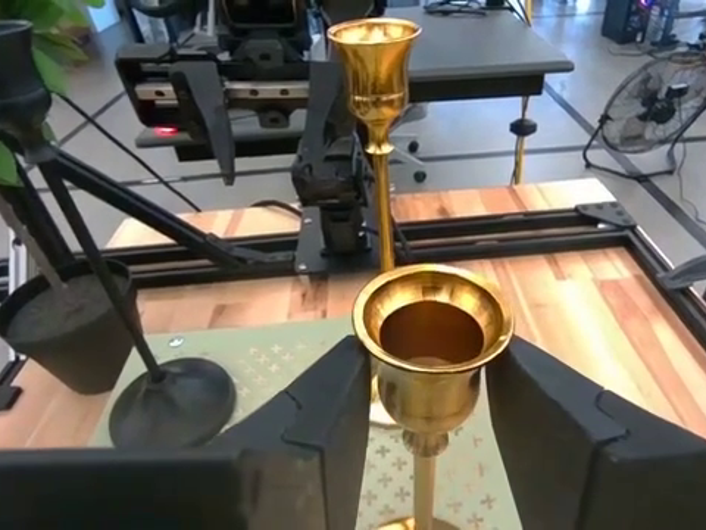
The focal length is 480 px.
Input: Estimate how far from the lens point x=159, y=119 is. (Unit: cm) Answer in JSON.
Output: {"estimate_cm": 33.3}
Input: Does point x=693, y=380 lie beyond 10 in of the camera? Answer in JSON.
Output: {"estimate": true}
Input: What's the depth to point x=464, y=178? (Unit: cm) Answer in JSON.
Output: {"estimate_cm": 250.3}
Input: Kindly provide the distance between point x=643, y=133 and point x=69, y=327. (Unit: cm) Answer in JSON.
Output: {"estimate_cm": 266.8}
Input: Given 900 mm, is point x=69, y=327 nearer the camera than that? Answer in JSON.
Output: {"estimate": true}
